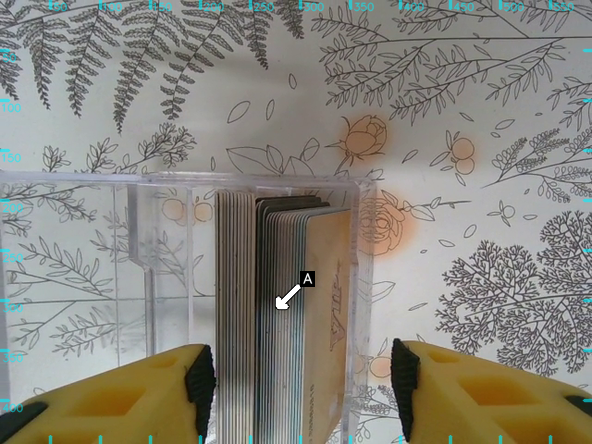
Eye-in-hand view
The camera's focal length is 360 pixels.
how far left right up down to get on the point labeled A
0.6 cm left and 1.1 cm up
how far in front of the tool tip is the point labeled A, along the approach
0.7 cm
